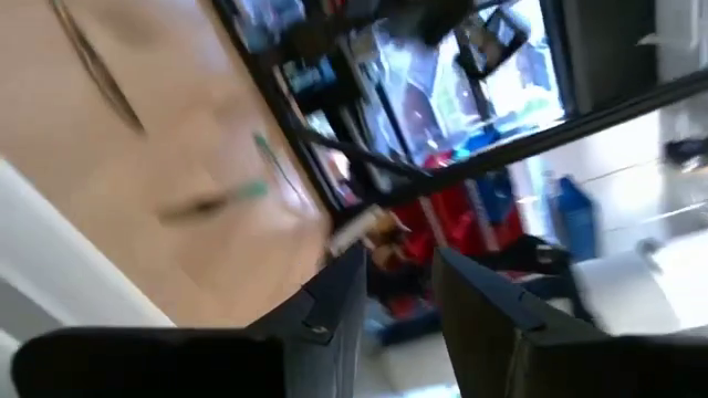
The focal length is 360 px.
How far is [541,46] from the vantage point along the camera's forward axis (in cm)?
261.8

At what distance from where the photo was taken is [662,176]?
2.437m

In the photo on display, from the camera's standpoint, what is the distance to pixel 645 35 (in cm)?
248.0

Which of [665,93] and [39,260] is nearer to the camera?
[39,260]

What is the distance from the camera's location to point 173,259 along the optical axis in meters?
0.342

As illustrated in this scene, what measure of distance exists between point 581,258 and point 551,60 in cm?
144.6

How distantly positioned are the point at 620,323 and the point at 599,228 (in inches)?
29.32

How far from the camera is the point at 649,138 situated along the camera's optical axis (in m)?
2.557

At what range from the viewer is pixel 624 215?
8.313ft

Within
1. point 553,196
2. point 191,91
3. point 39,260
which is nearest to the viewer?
point 39,260

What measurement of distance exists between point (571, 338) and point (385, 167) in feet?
2.332

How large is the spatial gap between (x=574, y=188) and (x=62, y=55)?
98.31 inches

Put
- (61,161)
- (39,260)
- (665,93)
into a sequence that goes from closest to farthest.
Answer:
(39,260), (61,161), (665,93)

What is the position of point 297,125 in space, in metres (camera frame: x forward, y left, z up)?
(0.743, 0.124, 0.161)

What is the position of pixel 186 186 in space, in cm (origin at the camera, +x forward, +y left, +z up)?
(39.6, 19.0, 1.8)

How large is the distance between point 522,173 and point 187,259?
249.5 cm

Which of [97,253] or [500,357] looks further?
[97,253]

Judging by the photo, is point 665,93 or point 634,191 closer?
point 665,93

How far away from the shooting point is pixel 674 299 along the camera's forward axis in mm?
2340

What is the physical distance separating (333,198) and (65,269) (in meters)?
0.595

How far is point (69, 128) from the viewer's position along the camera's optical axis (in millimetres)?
290

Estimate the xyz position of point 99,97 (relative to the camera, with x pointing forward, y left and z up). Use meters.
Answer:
(0.327, 0.238, 0.097)

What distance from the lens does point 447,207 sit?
2377 millimetres
